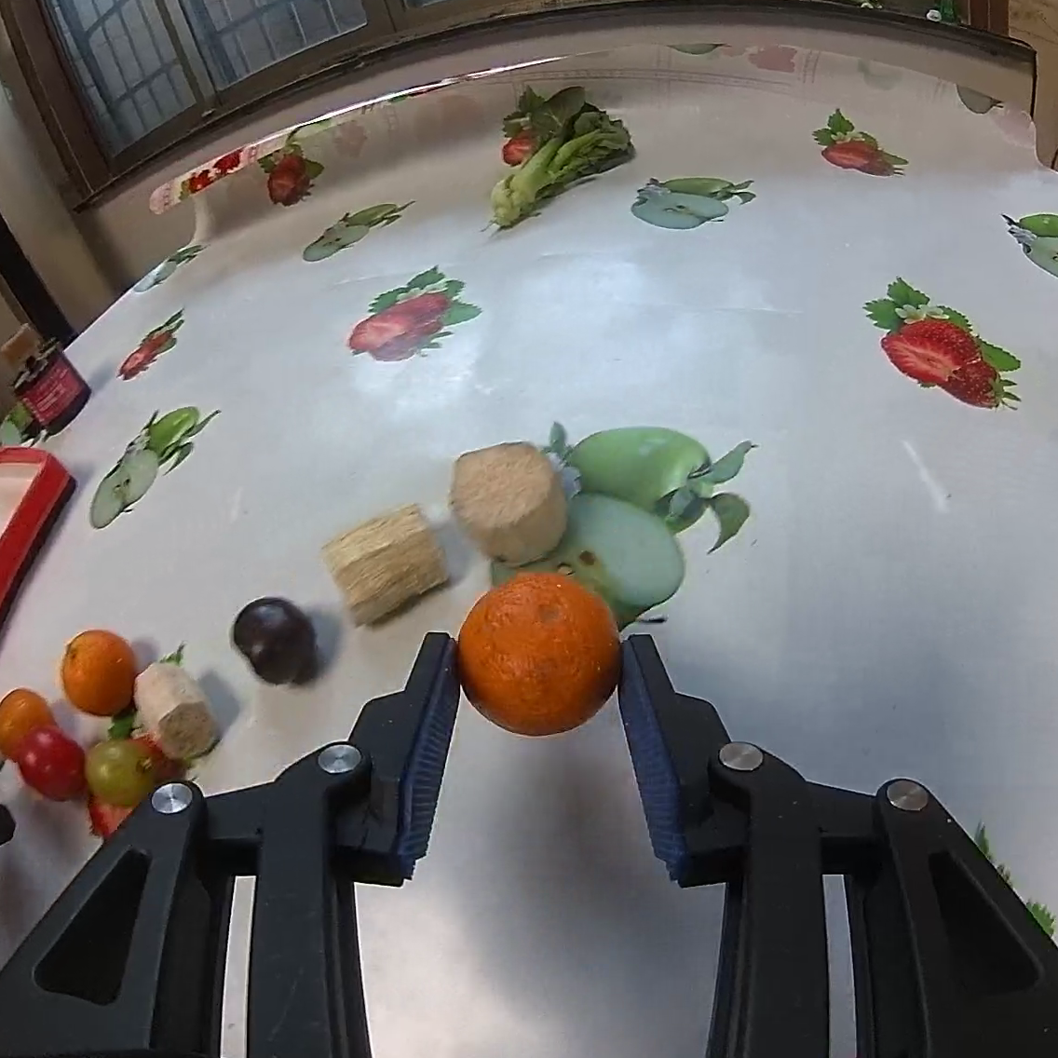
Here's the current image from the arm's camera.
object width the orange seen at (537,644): 3.3 centimetres.
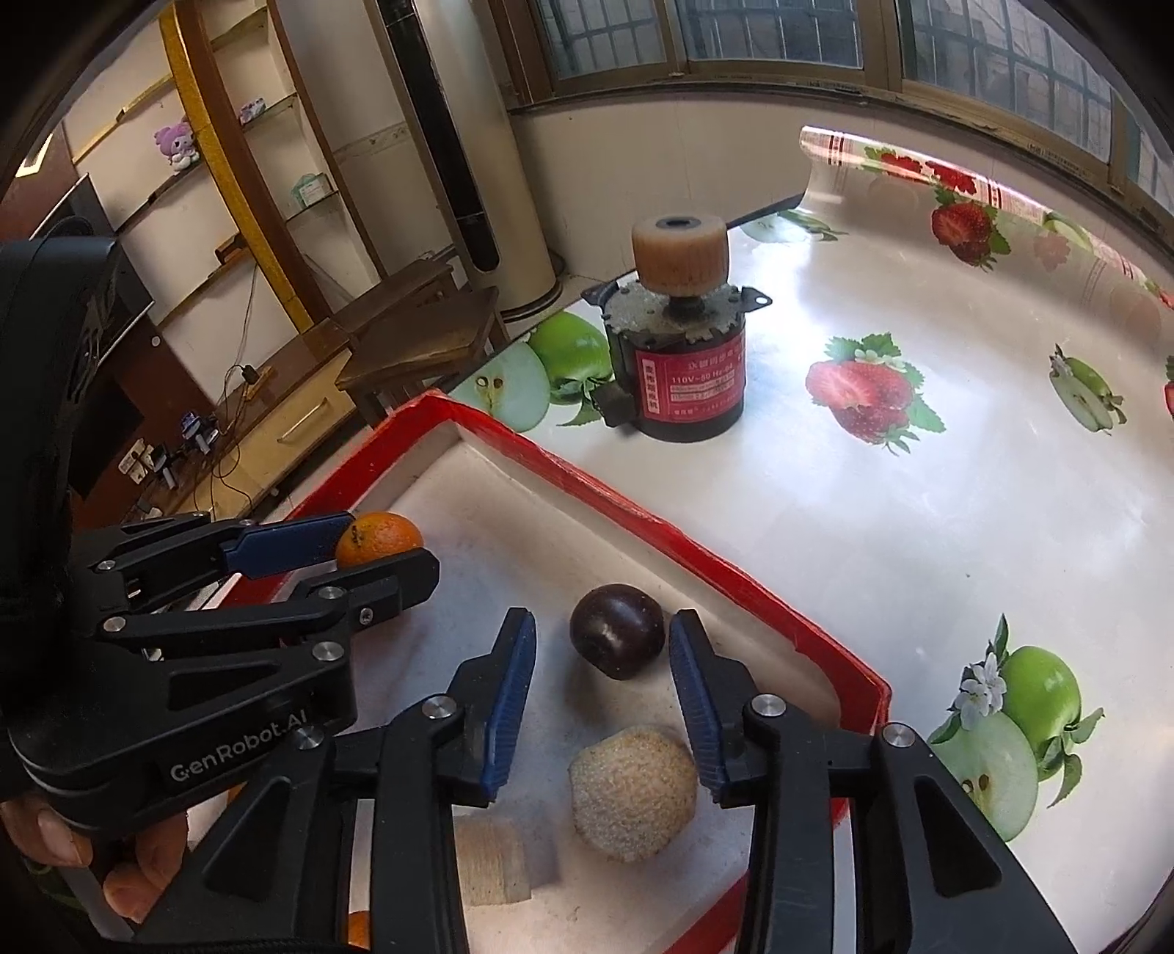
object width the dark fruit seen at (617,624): 2.6 centimetres.
